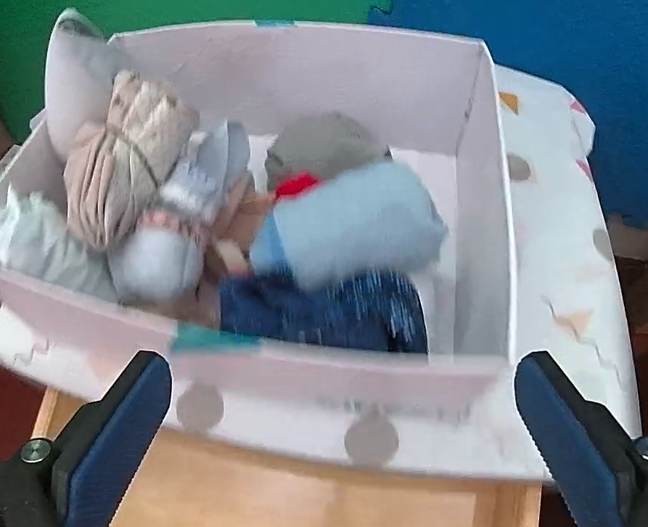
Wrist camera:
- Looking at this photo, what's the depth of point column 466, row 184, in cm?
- 28.6 cm
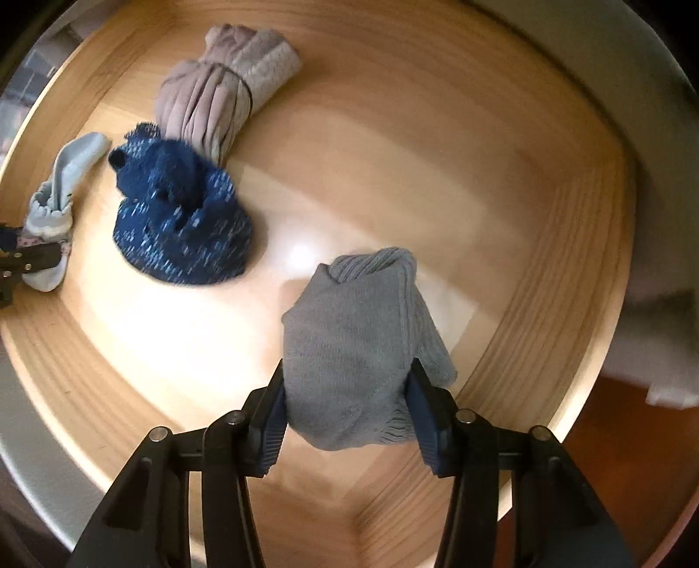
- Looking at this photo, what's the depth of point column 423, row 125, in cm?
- 13.5 cm
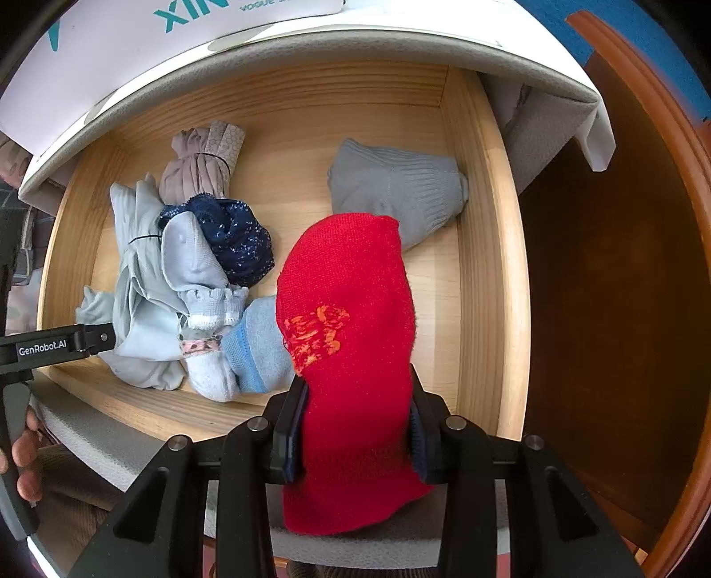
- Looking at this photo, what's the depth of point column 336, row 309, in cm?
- 10.4 cm
